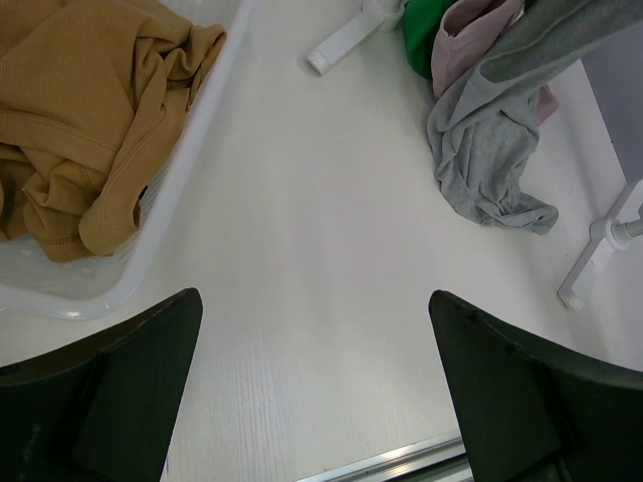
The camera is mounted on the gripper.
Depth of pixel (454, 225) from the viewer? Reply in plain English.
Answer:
Maybe 520mm.
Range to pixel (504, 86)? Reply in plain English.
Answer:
Around 460mm.
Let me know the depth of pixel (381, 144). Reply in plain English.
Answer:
Maybe 510mm.
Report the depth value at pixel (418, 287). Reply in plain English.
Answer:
Around 467mm.
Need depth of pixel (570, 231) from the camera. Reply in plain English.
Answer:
Depth: 617mm.
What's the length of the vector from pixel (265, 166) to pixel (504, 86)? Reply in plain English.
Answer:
Approximately 298mm.
